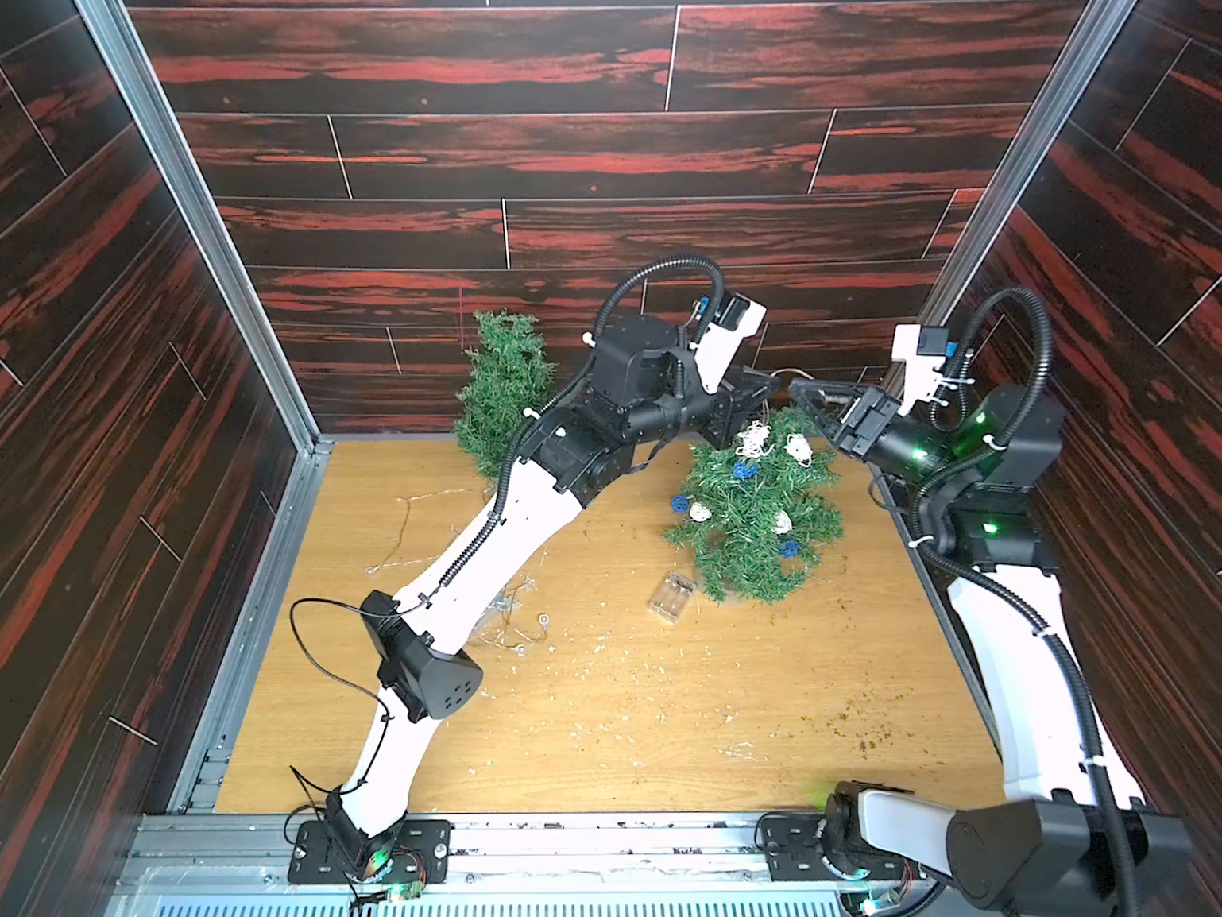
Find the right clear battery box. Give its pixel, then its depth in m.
(673, 592), 0.984 m
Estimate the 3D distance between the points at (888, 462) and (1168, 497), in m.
0.34
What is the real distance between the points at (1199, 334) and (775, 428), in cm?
41.9
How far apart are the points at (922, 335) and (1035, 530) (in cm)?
20.5
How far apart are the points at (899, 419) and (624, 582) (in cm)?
53.4
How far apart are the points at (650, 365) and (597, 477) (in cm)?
10.6
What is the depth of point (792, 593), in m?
0.83
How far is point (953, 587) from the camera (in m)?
0.51
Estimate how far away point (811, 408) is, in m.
0.59
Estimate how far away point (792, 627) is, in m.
0.95
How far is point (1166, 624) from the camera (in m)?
0.64
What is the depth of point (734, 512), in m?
0.77
